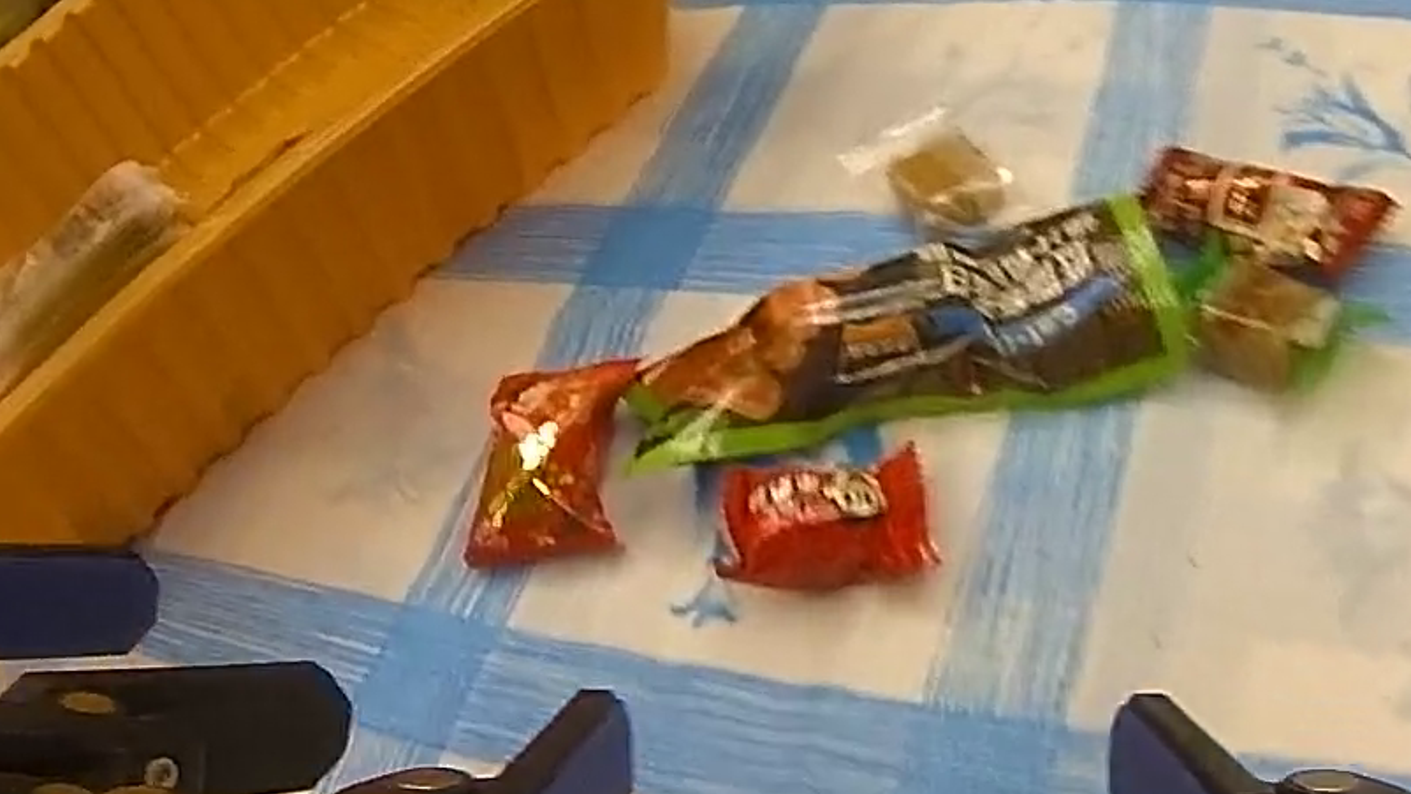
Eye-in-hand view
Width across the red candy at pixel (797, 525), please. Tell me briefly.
The red candy at pixel (797, 525): about 21 mm.
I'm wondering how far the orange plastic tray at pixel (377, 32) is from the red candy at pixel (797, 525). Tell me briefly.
Straight line: 285 mm.
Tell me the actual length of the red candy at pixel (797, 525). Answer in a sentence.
It's 36 mm long.
